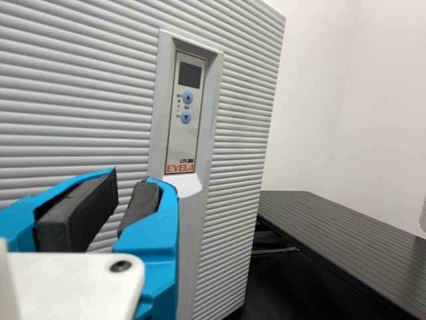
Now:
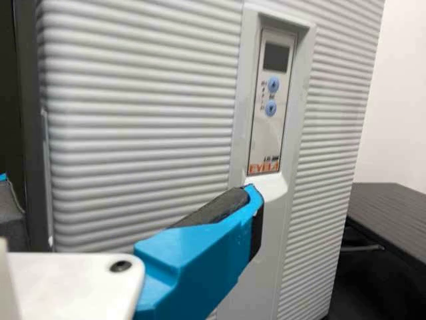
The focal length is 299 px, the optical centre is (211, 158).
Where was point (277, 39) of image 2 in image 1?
[190, 59]
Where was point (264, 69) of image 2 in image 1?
[179, 83]
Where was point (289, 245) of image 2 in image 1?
[205, 239]
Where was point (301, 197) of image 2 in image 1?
[214, 196]
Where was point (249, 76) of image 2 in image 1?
[166, 89]
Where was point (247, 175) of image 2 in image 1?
[164, 174]
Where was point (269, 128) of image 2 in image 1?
[185, 134]
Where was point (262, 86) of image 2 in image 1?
[178, 98]
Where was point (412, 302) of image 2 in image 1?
[318, 293]
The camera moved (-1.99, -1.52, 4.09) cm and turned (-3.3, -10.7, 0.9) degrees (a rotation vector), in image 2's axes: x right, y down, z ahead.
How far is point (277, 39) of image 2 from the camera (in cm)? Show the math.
Match in image 1: (190, 59)
Lens distortion: small
With the camera's turn undone = (190, 59) rotated by (3.3, 10.7, -0.9) degrees = (244, 39)
Disparity in x = 244 − 277 = -33 px
Pixels from centre = 244 − 211 = 33 px
Depth = (focal length × move right − pixels from centre × move ahead) / disparity = (299 × (-1.99) − 33 × 4.09) / (-33) = (-595.01 − 134.97) / (-33) = -729.98 / (-33) = 22.1 cm
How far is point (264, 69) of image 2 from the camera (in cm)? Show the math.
Match in image 1: (179, 83)
Lens distortion: small
With the camera's turn undone = (179, 83) rotated by (3.3, 10.7, -0.9) degrees = (234, 65)
Disparity in x = 234 − 264 = -30 px
Pixels from centre = 234 − 211 = 23 px
Depth = (focal length × move right − pixels from centre × move ahead) / disparity = (299 × (-1.99) − 23 × 4.09) / (-30) = (-595.01 − 94.07) / (-30) = -689.08 / (-30) = 23.0 cm
